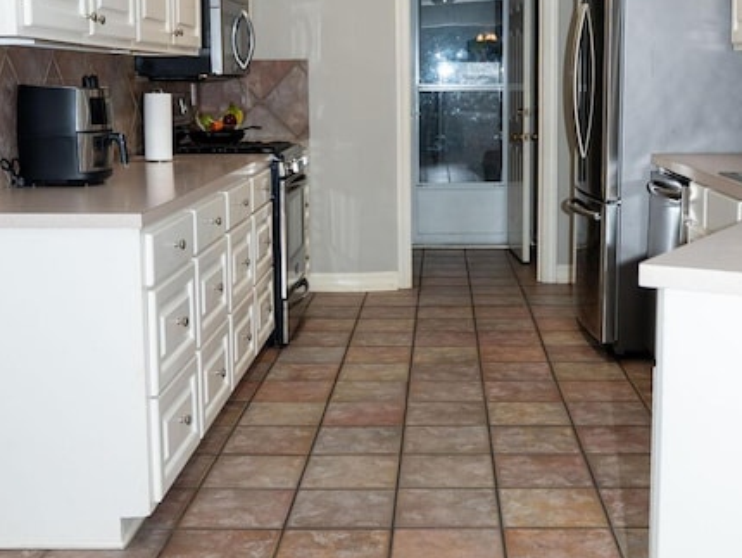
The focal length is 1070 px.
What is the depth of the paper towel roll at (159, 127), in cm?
425.0
